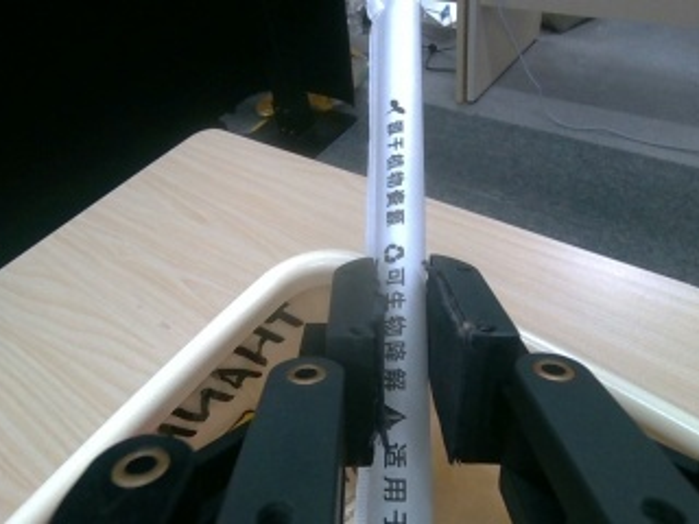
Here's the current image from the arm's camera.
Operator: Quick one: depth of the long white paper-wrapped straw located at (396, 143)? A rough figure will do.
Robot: About 12 cm from the camera.
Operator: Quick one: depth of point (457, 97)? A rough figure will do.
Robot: About 155 cm from the camera.
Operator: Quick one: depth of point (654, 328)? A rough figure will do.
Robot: About 28 cm from the camera.
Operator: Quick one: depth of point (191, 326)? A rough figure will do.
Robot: About 34 cm from the camera.
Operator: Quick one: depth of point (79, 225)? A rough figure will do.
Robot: About 44 cm from the camera.
